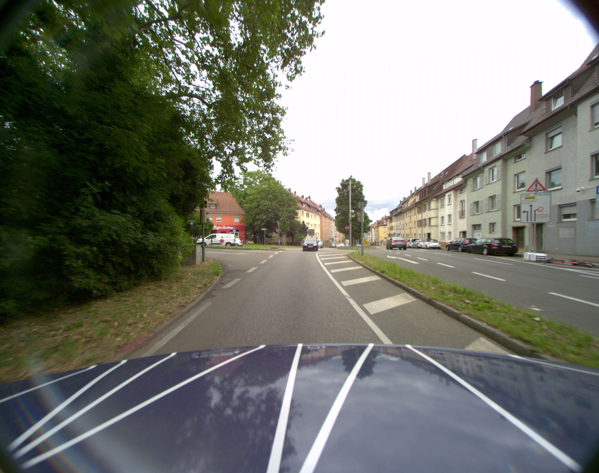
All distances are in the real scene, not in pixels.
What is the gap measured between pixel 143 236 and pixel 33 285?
2.05 m

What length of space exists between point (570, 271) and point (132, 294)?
17.6 metres

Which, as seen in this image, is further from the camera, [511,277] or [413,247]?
[413,247]

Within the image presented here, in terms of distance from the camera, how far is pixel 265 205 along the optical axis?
4029cm

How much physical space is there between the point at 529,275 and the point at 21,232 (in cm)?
1525

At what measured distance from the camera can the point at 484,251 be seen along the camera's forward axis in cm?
1693

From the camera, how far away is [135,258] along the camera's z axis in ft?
18.1

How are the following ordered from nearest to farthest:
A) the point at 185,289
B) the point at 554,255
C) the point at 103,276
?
the point at 103,276 → the point at 185,289 → the point at 554,255

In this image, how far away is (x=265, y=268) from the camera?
11.3 m

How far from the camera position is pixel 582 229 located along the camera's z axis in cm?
1323

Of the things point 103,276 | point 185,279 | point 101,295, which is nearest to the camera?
point 101,295

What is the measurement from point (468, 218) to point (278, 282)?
30.6m

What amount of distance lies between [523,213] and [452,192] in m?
21.3

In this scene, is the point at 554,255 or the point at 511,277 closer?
the point at 511,277

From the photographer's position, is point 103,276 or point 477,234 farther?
point 477,234

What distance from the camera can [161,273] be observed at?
6.64 metres

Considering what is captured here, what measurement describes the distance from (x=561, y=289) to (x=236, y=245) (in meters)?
26.1

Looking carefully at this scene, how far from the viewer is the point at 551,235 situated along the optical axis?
15.8m

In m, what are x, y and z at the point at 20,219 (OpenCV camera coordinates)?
(-4.30, -0.30, 3.22)

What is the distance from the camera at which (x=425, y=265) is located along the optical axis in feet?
39.7

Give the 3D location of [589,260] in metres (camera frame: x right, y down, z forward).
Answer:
(17.30, 1.31, 12.59)

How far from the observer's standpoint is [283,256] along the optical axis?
17.0m

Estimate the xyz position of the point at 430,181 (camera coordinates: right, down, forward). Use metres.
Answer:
(30.96, -13.74, 50.25)
